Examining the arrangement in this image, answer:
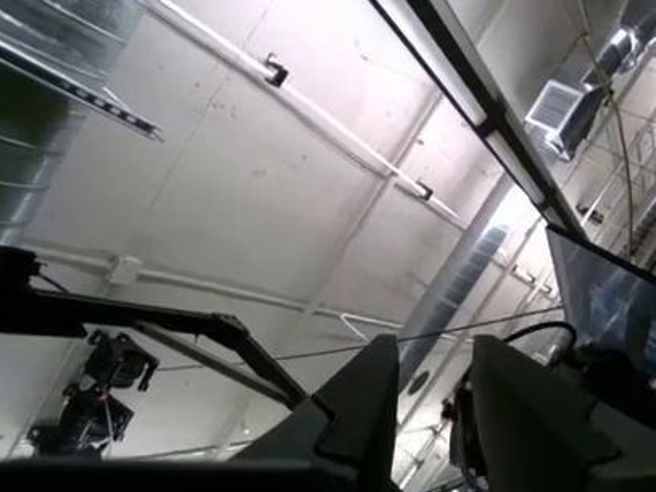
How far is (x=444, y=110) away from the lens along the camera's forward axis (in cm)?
343.2

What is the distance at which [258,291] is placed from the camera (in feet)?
10.580

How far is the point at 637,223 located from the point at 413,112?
3652 millimetres

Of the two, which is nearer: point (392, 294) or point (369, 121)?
point (369, 121)

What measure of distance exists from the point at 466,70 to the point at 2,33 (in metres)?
1.484

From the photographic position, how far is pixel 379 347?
97 mm

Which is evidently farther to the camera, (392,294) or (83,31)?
(392,294)

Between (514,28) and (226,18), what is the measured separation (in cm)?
212.6

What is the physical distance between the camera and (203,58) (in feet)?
7.645

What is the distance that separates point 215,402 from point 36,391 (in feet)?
3.484

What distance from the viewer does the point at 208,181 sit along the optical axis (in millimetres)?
2651

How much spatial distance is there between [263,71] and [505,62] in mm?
1929

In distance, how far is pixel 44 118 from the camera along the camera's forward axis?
152.9 cm

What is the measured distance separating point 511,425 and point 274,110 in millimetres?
2702

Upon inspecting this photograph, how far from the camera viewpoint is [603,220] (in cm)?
531.5

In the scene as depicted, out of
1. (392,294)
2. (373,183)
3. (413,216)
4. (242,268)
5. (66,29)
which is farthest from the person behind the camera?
(392,294)

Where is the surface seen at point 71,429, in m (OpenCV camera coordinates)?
(-1.230, 0.891, 2.650)

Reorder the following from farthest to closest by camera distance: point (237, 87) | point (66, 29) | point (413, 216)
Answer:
point (413, 216)
point (237, 87)
point (66, 29)

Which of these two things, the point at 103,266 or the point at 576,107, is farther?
the point at 576,107

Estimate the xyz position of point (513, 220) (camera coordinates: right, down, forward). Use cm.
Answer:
(138.4, -19.4, 380.8)

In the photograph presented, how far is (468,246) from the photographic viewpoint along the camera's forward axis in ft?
12.593

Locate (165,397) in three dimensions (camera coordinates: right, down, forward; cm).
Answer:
(-91.8, 86.6, 308.2)

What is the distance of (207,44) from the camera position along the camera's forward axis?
2.303m
